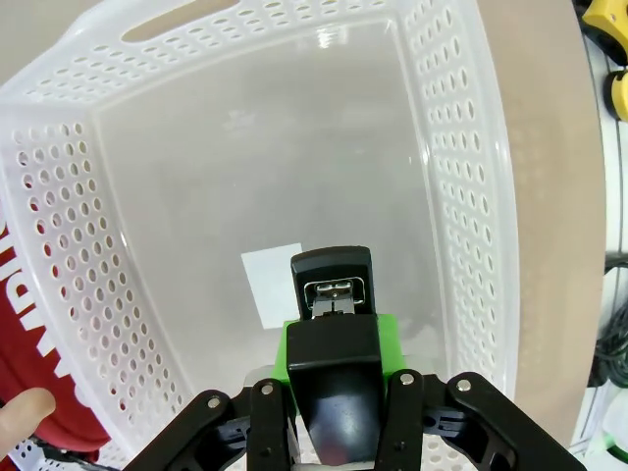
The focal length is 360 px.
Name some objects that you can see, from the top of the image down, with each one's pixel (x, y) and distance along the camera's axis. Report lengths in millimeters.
- white plastic basket: [164, 166]; 187 mm
- white paper square: [268, 271]; 202 mm
- red bag: [27, 358]; 158 mm

